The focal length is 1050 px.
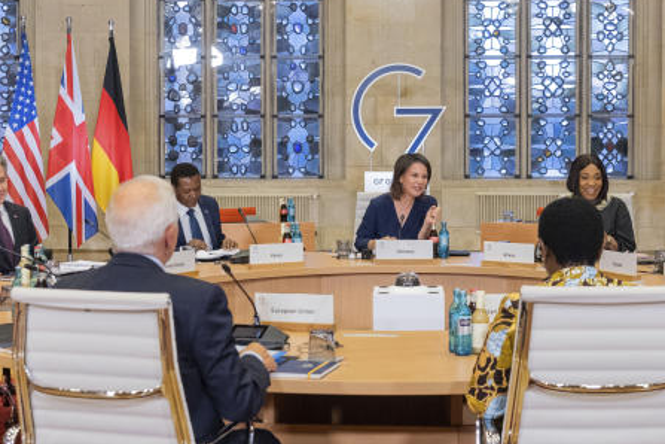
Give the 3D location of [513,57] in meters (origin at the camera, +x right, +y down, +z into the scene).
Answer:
(1.76, -1.59, 9.98)

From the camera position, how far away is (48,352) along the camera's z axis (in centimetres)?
245

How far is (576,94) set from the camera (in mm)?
9980

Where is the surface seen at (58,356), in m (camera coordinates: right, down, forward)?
(-0.62, 0.31, 2.45)

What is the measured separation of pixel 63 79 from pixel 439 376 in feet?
22.4

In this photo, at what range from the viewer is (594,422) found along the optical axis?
7.97ft

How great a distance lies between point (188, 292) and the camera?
2.50 meters

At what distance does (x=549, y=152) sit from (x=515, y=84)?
745 millimetres

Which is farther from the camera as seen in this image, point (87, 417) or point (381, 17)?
point (381, 17)

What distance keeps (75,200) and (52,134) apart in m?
0.56

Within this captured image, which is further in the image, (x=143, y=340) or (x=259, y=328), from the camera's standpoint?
(x=259, y=328)

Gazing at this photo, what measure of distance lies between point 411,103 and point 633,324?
7521 mm

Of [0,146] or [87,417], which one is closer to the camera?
[87,417]

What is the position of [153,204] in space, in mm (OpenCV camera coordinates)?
(-433, -43, 2586)

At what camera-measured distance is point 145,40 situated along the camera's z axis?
33.2 ft

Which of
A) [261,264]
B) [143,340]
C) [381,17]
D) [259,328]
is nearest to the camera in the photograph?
[143,340]

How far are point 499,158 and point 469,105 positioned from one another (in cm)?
60

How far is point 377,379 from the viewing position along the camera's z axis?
287 cm

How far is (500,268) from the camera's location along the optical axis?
16.0ft

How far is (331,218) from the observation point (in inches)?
392

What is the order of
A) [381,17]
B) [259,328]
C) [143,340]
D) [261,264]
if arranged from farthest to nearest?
[381,17]
[261,264]
[259,328]
[143,340]

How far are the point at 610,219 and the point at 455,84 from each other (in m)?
4.51

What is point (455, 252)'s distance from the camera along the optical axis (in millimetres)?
5642
